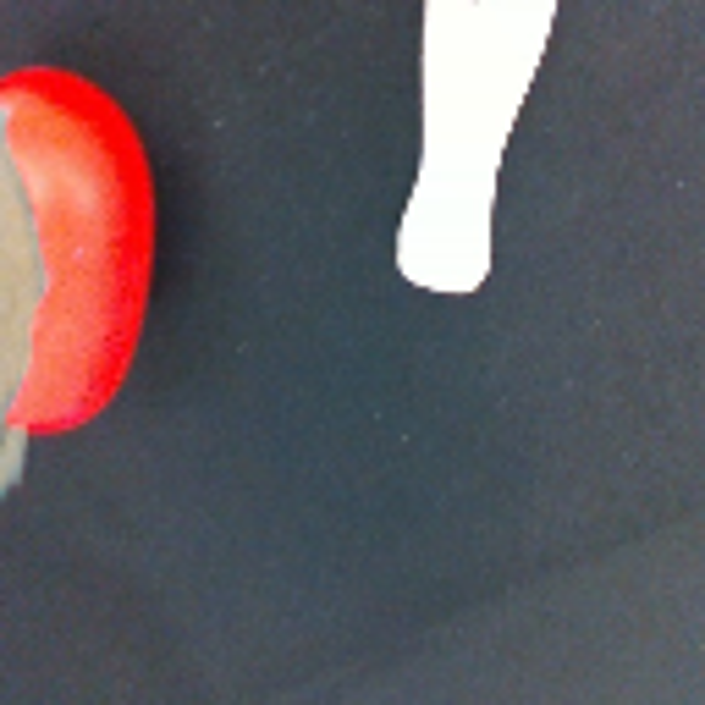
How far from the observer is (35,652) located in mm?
248

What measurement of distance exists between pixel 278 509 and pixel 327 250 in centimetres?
6.9

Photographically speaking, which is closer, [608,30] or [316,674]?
[608,30]

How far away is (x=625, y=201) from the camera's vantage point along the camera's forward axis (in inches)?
7.16

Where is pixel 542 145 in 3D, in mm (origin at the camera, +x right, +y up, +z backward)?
(51, 42, -179)

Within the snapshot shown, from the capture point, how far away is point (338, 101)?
17.6cm

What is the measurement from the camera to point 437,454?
0.207 meters

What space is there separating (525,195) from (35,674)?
21.6 cm

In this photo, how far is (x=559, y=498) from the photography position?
0.687ft

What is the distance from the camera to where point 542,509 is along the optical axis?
21.1 cm

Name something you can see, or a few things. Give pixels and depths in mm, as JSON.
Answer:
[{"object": "tomato", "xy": [79, 250], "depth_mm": 160}]

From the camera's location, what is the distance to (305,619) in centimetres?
23.1

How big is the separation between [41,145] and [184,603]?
129 mm

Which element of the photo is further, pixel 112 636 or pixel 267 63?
pixel 112 636

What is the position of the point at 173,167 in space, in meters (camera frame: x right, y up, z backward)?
(-0.049, 0.039, -0.186)

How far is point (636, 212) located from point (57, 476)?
7.37 inches

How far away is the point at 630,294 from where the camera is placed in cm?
18.9
